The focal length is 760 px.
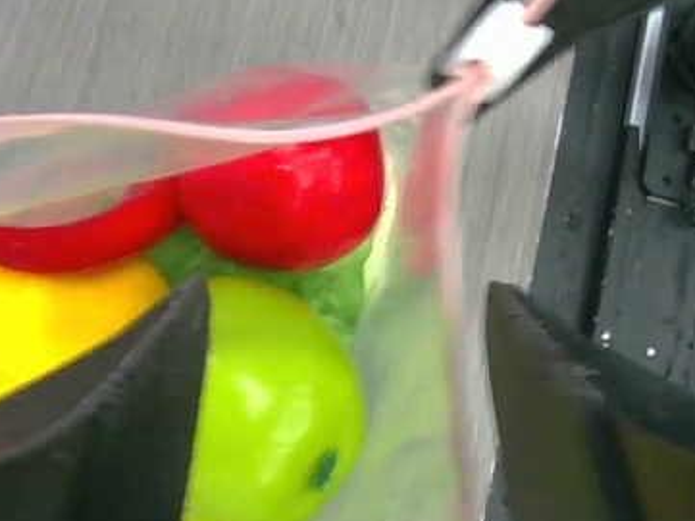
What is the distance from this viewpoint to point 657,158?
45.0cm

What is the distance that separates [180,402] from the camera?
126 millimetres

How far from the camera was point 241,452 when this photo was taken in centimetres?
22.6

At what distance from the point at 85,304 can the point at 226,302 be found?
0.044 meters

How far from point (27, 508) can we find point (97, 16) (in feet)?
1.407

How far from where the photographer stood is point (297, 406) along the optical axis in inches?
9.14

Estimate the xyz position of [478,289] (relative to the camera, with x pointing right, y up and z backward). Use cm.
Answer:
(7.7, -1.6, -44.3)

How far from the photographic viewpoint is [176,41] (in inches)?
17.55

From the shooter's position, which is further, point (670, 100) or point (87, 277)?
point (670, 100)

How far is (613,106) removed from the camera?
1.575ft

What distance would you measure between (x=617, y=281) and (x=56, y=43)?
0.361 m

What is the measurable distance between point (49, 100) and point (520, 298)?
0.379 m

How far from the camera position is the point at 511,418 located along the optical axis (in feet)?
0.415

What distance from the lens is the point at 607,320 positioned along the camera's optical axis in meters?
0.446

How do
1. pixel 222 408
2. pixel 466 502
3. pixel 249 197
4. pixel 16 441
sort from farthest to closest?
pixel 466 502 → pixel 249 197 → pixel 222 408 → pixel 16 441

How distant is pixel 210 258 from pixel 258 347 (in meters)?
0.059

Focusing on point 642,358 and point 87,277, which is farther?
point 642,358

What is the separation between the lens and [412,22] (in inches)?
17.99

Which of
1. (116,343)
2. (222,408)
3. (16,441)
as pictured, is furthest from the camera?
(222,408)

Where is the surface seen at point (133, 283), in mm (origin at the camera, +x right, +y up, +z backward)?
(-71, -7, -256)

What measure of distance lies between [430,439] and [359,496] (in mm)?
50

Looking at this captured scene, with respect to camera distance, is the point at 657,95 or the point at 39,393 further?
the point at 657,95

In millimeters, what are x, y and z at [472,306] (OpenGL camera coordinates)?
(73, -26, -442)
